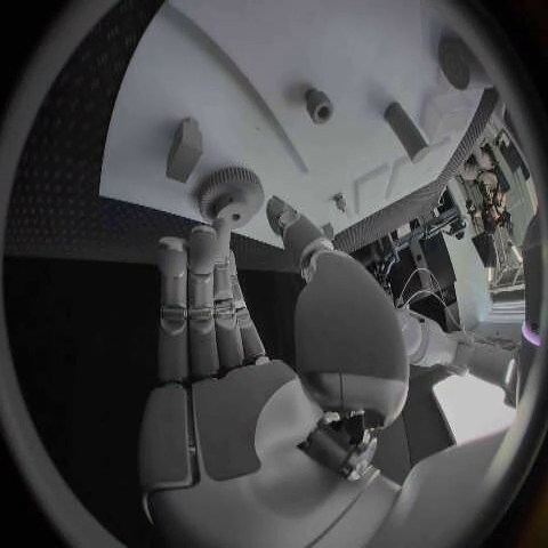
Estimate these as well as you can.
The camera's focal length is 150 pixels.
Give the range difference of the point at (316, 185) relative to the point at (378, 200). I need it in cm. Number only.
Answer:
-6.2
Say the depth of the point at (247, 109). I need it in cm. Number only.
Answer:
7.1
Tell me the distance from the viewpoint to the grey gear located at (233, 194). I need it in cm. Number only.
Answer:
11.5
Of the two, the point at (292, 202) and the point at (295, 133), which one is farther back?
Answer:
point at (292, 202)
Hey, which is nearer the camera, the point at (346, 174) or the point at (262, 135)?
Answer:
point at (262, 135)
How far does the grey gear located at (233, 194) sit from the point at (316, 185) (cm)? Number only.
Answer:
10.1
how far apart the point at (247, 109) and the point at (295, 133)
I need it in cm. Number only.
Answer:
3.3
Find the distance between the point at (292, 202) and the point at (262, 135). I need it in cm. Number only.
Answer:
9.7
